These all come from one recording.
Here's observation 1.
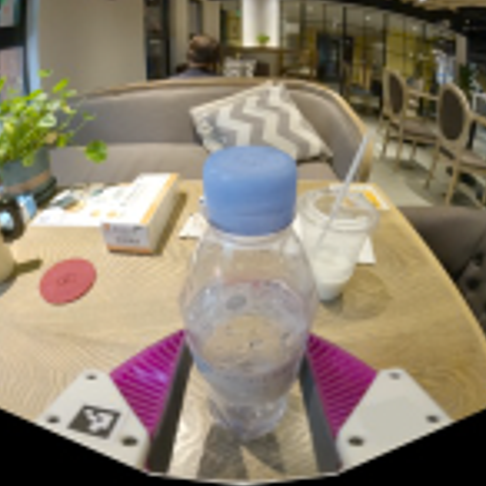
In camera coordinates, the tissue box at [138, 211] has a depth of 38.7 centimetres.
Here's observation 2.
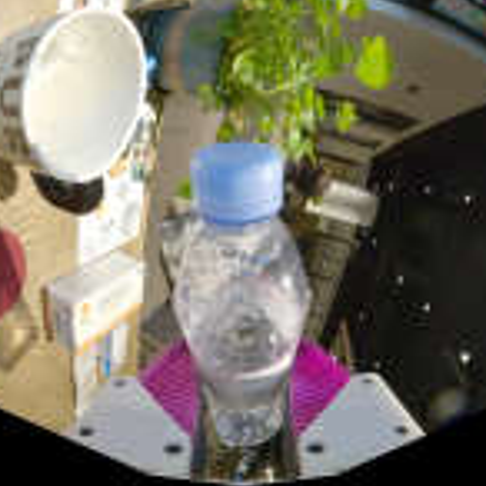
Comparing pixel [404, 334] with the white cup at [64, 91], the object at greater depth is pixel [404, 334].
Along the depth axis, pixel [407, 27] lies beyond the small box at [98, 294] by 83.0 centimetres.
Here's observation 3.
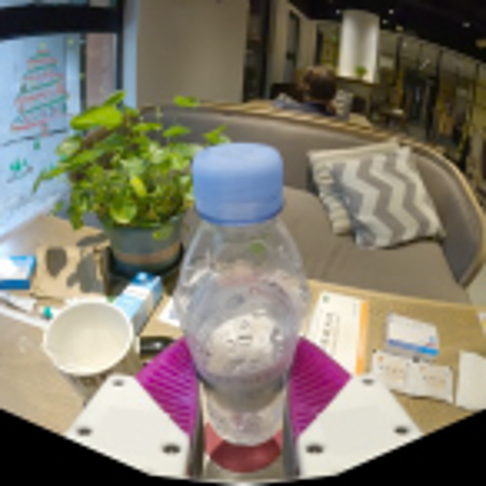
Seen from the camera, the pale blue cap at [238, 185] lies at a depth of 7.6 centimetres.
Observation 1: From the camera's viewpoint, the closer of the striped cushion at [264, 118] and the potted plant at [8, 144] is the potted plant.
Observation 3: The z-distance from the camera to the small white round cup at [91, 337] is 25.7 centimetres.
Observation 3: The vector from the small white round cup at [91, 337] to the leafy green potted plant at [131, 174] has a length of 21.0 centimetres.
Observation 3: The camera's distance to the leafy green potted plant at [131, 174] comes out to 35.4 centimetres.
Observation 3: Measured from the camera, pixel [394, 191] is 99.9 centimetres away.
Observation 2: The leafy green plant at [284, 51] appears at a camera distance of 26.2 centimetres.
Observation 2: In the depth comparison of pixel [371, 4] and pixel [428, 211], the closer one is pixel [371, 4].
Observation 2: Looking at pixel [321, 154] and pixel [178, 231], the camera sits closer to pixel [178, 231].
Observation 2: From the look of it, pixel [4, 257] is 20.0 centimetres from the camera.
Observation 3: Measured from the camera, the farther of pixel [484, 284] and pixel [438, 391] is pixel [484, 284].
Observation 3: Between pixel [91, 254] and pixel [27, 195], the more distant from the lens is pixel [27, 195].
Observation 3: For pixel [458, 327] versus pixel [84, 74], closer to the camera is pixel [458, 327].
